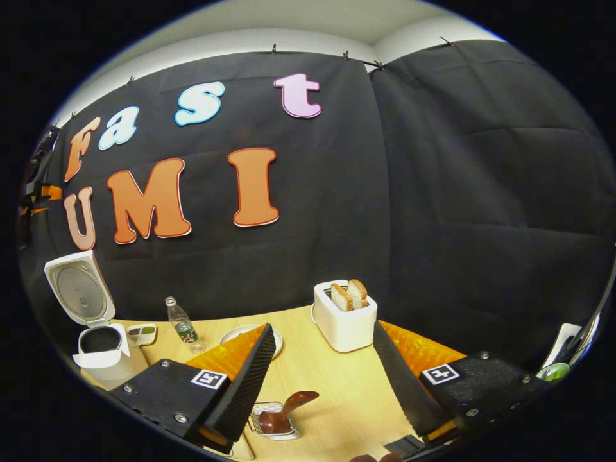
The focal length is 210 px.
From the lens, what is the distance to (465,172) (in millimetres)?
516

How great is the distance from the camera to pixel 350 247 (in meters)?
0.83

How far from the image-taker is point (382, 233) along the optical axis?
2.816 ft

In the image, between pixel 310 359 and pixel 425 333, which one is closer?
pixel 310 359

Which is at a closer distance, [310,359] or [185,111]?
[310,359]

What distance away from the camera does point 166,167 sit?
56.5 cm

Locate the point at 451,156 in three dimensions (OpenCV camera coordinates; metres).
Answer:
(0.500, -0.307, 0.551)

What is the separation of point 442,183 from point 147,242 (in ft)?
3.62

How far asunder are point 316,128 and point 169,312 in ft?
2.83

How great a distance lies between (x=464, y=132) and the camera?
477mm

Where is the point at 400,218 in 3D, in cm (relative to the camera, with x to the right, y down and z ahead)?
(37.9, -6.0, 78.8)

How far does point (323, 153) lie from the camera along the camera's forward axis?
0.73 metres

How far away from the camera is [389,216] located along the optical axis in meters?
0.84

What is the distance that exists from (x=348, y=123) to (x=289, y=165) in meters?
0.33

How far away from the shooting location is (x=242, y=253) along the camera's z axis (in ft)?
2.33

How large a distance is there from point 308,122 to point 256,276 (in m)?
0.69

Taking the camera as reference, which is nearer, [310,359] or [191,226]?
[310,359]
